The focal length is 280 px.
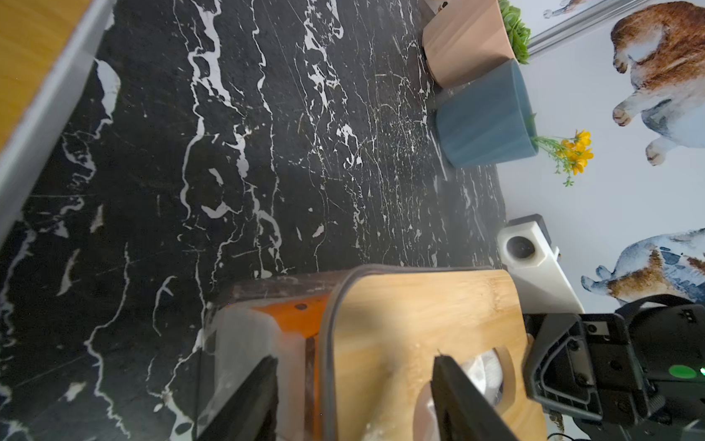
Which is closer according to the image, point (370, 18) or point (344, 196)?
point (344, 196)

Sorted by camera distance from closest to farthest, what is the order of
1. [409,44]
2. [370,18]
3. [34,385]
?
[34,385] → [370,18] → [409,44]

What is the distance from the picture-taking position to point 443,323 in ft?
0.430

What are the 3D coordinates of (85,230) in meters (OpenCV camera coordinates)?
(-0.119, 0.004, 0.128)

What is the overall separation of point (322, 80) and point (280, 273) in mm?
173

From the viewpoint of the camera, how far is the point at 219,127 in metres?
0.181

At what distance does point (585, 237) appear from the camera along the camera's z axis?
2.059 ft

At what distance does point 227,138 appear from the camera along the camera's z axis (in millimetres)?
184

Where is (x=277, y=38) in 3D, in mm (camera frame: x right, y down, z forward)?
(-62, -142, 231)

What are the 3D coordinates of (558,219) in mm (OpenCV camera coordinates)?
(498, -2, 660)

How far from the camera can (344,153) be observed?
27.0cm

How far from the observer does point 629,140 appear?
58.2 cm

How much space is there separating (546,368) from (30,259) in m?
0.278

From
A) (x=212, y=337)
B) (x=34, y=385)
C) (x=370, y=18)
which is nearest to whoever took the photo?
(x=34, y=385)

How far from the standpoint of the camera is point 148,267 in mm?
143

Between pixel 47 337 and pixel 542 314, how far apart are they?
31.0 centimetres

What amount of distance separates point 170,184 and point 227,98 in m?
0.069

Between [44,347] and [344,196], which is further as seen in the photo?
[344,196]

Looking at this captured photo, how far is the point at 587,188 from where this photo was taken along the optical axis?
2.054ft

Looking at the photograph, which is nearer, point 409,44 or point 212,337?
point 212,337

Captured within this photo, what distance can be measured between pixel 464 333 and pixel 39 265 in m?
0.188

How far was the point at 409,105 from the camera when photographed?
1.285 feet
